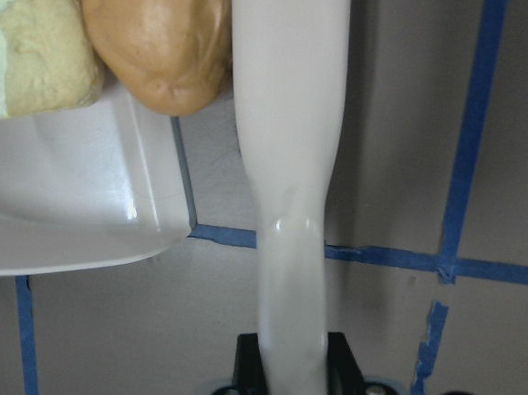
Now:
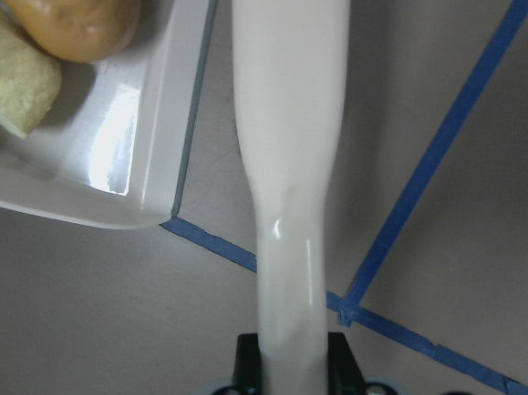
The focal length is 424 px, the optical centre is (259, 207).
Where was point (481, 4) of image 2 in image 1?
out of view
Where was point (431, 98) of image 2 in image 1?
out of view
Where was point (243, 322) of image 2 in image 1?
hidden
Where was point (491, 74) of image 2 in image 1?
out of view
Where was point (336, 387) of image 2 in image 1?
on the gripper
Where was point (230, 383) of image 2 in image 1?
on the gripper
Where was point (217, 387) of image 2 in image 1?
on the gripper
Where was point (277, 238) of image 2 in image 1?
moved
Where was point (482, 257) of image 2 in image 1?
out of view
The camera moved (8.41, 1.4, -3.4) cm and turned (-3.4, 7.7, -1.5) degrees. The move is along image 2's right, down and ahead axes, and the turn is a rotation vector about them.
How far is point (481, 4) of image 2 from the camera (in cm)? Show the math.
In image 1: out of view, so can't triangulate
Depth by eye ≈ 23.0 cm
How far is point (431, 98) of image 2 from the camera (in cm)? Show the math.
In image 1: out of view, so can't triangulate
Depth by eye ≈ 24.4 cm
